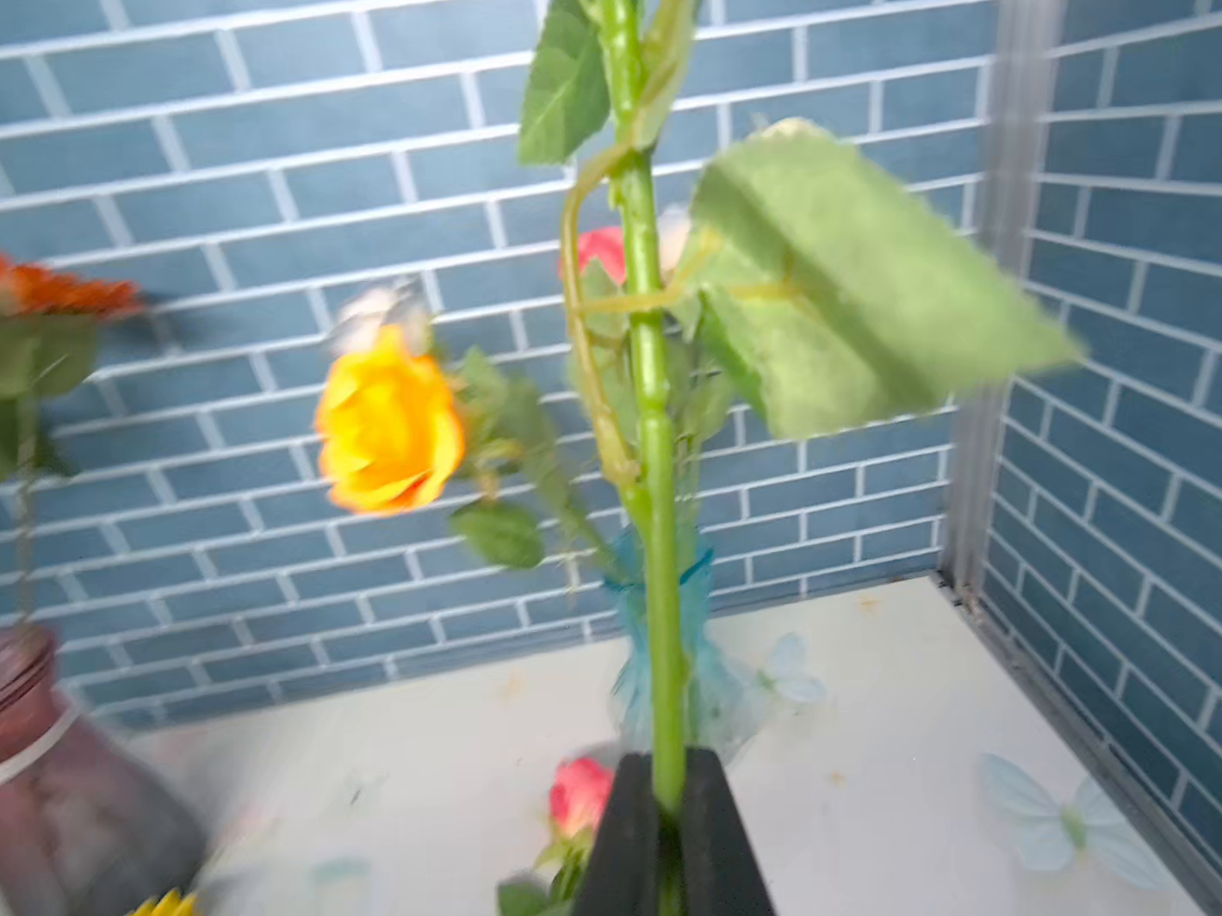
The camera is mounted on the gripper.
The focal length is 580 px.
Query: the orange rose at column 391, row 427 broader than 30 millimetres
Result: Yes.
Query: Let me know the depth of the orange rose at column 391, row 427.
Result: 25.4 centimetres.
